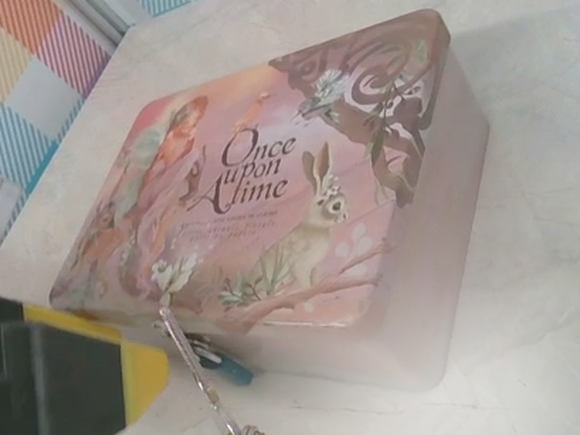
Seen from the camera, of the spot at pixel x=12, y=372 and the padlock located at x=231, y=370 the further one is the padlock located at x=231, y=370.
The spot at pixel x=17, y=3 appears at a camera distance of 773mm.
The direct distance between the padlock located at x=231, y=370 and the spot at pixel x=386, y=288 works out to 127mm.
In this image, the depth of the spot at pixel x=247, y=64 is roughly 559mm.
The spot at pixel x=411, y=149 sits 254mm from the camera.
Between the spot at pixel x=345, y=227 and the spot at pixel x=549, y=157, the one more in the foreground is the spot at pixel x=345, y=227.
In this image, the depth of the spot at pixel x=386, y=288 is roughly 225mm.
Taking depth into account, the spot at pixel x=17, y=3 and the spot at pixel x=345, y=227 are 733mm apart.
